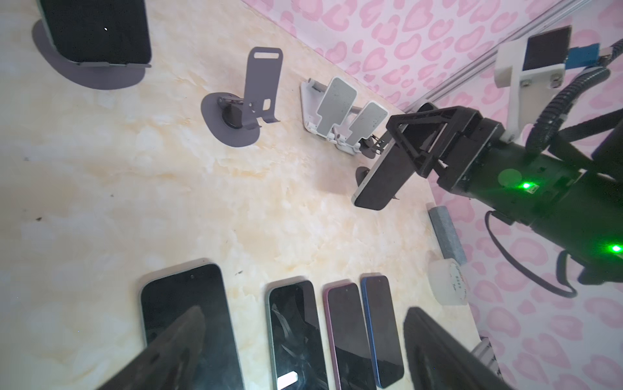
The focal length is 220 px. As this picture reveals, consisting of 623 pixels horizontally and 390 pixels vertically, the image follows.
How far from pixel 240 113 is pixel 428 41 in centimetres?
58.9

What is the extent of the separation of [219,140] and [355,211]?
27.1 cm

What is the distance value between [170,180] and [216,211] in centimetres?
5.8

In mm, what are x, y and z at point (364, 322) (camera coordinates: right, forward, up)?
(93, 336, -184)

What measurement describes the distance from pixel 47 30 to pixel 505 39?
3.099 feet

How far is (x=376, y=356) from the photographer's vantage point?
12.96 inches

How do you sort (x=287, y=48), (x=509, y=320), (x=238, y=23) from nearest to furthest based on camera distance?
(x=238, y=23) < (x=287, y=48) < (x=509, y=320)

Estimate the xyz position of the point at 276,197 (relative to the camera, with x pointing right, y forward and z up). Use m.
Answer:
(-0.041, 0.320, -0.005)

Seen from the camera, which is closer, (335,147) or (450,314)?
(335,147)

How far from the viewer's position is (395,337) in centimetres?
36.7

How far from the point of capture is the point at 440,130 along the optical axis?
0.212 metres

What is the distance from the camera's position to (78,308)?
0.552 ft

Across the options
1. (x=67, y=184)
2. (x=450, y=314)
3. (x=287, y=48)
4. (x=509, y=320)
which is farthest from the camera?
(x=509, y=320)

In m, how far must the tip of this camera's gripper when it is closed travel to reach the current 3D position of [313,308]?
0.212

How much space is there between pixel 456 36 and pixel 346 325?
739 millimetres

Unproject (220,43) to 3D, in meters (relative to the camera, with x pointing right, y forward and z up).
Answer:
(-0.135, 0.352, 0.228)

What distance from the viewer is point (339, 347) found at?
0.960ft

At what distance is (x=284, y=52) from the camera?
0.456 meters

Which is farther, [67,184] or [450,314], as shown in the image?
[450,314]

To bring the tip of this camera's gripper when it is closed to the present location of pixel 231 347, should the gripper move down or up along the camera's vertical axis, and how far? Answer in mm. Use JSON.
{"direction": "down", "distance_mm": 93}

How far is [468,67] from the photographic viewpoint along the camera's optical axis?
689mm

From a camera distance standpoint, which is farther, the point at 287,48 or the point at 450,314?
the point at 450,314

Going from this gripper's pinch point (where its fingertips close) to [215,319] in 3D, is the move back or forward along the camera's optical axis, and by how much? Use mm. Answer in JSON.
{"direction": "forward", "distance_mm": 121}

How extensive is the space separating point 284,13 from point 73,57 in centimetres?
43.7

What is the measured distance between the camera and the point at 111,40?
7.59 inches

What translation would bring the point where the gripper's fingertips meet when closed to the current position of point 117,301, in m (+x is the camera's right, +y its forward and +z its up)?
(-0.157, 0.088, -0.034)

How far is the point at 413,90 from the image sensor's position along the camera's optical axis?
755 mm
